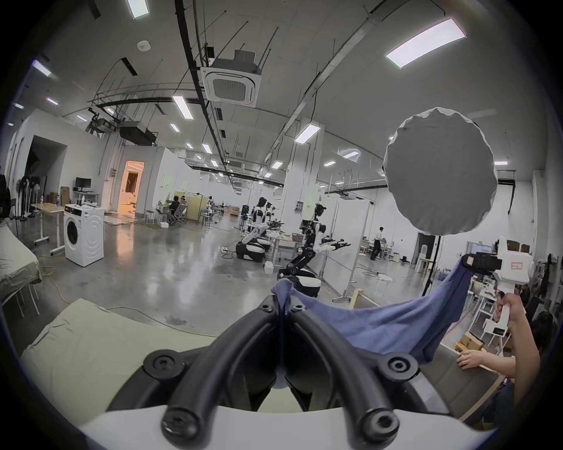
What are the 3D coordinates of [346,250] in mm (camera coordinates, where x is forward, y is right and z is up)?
(2852, 1180, -441)

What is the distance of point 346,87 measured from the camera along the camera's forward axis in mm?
3369

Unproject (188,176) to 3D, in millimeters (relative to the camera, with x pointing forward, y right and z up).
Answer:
(6494, -4156, 2202)

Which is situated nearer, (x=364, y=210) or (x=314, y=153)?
(x=364, y=210)

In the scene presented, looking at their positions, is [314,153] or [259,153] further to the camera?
[259,153]

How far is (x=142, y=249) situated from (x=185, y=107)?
348.2 centimetres

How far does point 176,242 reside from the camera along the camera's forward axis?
391.4cm

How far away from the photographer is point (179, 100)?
261.6cm

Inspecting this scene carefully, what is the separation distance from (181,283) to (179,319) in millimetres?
866

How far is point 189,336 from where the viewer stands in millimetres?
739

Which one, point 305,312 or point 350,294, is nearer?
point 305,312

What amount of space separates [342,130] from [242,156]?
15.631ft

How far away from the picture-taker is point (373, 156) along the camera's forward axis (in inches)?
273.95

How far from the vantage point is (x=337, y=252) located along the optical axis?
10.277ft

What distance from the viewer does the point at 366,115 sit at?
4.295 metres

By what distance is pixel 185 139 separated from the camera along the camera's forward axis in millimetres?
6064

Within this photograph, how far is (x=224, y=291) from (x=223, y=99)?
3488 millimetres
